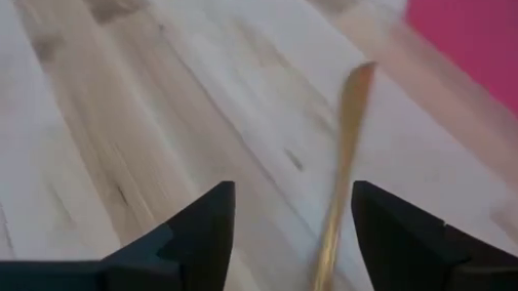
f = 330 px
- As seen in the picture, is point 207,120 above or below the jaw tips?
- above
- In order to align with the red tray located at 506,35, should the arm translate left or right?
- right
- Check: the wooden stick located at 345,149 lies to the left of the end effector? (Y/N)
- N
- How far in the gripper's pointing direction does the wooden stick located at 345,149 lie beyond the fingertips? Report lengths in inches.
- about 2.8 in
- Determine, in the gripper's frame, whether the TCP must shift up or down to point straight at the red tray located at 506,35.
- up
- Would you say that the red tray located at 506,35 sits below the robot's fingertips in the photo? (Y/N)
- N
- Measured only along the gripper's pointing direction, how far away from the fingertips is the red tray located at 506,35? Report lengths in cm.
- about 13.2 cm
